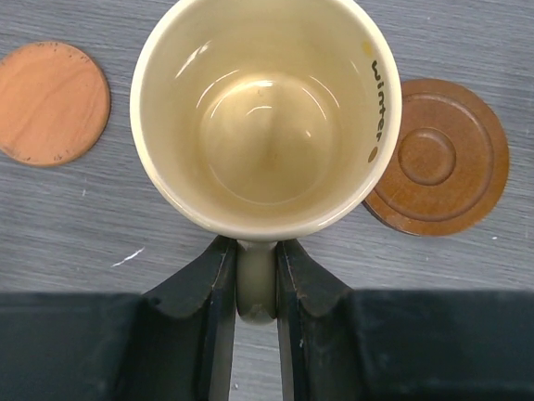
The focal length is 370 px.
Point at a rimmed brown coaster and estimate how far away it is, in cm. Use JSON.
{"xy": [434, 157], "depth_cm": 25.2}
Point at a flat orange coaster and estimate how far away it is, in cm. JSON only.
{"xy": [46, 103], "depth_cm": 25.4}
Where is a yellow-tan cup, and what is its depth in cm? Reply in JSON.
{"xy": [265, 103], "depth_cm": 13.9}
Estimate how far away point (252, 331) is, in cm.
24.7
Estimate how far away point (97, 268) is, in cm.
25.0
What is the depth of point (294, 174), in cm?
13.9
